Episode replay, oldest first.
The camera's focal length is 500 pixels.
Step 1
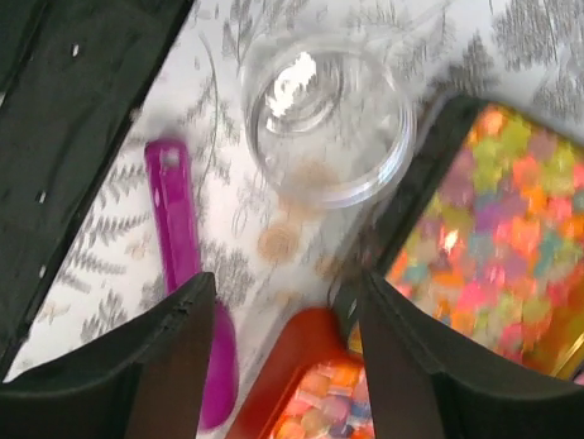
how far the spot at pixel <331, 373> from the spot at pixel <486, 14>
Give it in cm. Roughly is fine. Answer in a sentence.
Measured in 3D, the distance from the spot at pixel <331, 373> to the spot at pixel <486, 14> is 26 centimeters.
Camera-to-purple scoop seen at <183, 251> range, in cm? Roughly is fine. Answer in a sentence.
Measured from the camera, the purple scoop seen at <183, 251> is 30 centimeters away.
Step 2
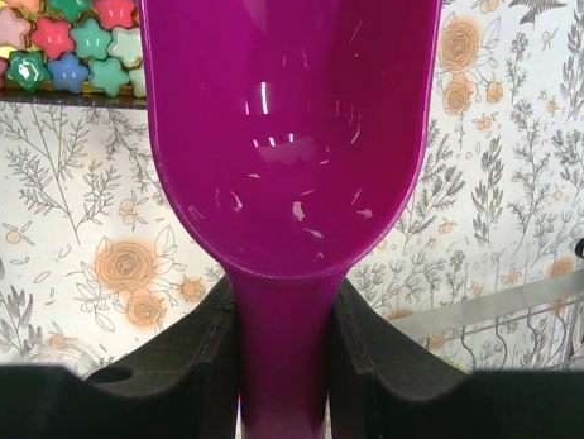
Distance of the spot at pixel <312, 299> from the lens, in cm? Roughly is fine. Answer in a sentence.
Along the camera's viewing axis, the spot at pixel <312, 299> is 11 centimeters out.
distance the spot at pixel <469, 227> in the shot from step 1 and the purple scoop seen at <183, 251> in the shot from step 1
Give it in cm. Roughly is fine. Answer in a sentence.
A straight line from the spot at pixel <469, 227> in the shot from step 1 to the purple scoop seen at <183, 251> in the shot from step 1 would be 19 centimeters long.
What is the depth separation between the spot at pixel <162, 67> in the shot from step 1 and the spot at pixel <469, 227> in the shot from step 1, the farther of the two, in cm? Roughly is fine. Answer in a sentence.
Compared with the spot at pixel <162, 67> in the shot from step 1, the spot at pixel <469, 227> in the shot from step 1 is farther from the lens by 5 centimeters.
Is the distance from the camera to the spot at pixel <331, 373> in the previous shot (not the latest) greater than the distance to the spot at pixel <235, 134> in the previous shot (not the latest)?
yes
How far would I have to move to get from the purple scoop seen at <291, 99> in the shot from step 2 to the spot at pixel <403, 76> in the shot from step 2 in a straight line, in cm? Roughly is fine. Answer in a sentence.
Taking depth into account, the purple scoop seen at <291, 99> in the shot from step 2 and the spot at pixel <403, 76> in the shot from step 2 are 2 centimeters apart.
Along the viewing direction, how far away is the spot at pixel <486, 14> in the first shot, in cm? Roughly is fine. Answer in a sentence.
The range from the camera to the spot at pixel <486, 14> in the first shot is 29 centimeters.
